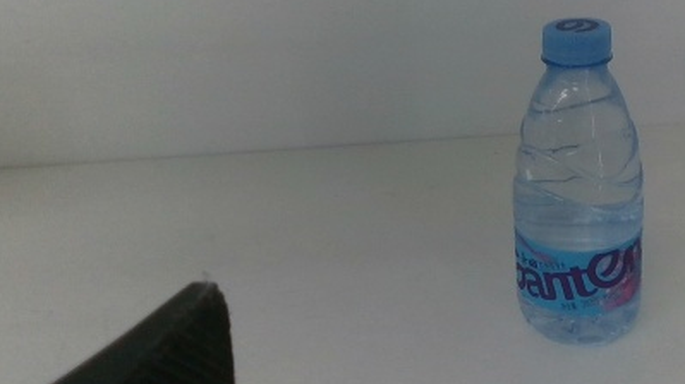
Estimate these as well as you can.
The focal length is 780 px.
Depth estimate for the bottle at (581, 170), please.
It's about 0.367 meters away.
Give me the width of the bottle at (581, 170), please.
Just about 0.062 meters.
